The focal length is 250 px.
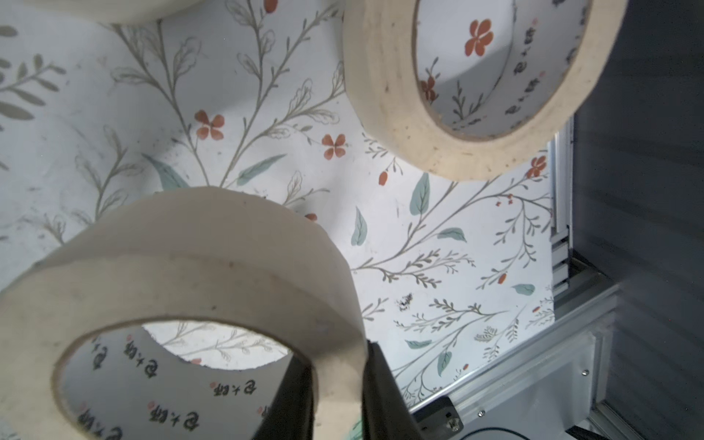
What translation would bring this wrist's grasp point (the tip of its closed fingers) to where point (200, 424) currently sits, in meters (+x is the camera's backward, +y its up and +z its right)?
(-0.010, -0.032, -0.060)

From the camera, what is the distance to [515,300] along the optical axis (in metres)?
0.233

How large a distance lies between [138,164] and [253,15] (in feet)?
0.276

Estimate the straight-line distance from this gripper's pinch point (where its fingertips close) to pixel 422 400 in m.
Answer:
0.239

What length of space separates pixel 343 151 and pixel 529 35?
0.365ft

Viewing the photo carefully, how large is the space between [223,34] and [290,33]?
0.095ft

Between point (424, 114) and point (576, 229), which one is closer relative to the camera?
point (424, 114)

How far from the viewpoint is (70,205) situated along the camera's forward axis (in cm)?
12.0

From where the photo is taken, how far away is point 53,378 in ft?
0.225

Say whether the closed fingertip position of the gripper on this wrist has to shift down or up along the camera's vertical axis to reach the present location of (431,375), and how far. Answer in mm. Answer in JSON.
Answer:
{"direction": "down", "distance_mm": 99}

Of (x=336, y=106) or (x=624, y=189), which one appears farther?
(x=624, y=189)

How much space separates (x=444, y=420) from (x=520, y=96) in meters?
0.313

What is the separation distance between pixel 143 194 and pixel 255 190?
0.054 meters

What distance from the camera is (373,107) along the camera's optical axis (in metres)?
0.103

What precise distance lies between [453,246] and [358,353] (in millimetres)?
141

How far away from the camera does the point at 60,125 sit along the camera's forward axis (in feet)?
0.351

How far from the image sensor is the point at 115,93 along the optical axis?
0.351 ft

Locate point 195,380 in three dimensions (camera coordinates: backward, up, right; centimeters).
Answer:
(-11.7, -7.3, -6.9)

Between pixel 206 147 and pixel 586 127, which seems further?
pixel 586 127

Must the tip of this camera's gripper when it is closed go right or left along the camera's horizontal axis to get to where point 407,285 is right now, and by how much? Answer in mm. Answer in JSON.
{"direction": "right", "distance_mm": 51}

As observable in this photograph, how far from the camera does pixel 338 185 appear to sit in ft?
0.482

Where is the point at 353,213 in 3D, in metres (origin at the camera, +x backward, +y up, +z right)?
(-0.156, 0.001, 0.008)

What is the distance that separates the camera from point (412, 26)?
92mm

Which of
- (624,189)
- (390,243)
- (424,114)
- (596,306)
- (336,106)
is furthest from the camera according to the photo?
(596,306)

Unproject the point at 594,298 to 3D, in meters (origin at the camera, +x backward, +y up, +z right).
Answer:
(-0.276, -0.086, 0.284)

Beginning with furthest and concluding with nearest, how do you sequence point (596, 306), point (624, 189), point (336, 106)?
1. point (596, 306)
2. point (624, 189)
3. point (336, 106)

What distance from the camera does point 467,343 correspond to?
0.241 meters
